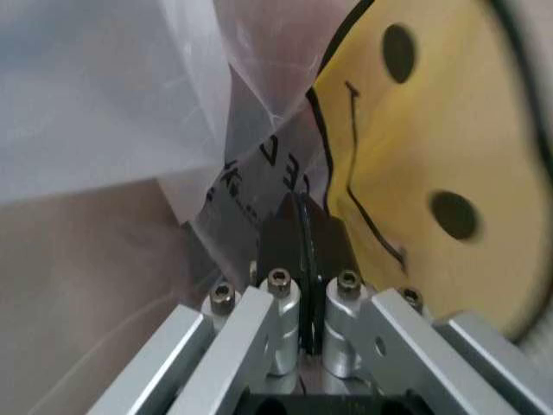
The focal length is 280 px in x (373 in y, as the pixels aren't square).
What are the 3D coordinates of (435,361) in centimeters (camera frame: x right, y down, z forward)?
(3.5, 2.5, 6.0)

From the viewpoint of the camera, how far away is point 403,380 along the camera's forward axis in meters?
0.068

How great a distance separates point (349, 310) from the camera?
8.7 cm

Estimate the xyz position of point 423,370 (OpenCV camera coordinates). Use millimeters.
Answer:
(33, 27, 61)

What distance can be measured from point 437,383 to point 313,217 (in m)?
0.073

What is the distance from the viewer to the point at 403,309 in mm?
74

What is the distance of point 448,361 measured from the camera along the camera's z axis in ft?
0.199

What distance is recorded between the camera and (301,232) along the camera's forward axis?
11.6 centimetres

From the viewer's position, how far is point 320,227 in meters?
0.118

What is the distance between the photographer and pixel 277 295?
3.56 inches

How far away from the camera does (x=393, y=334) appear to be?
6.9 centimetres

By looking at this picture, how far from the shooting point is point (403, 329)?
0.067 m

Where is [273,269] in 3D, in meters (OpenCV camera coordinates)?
(0.000, 0.016, 0.100)
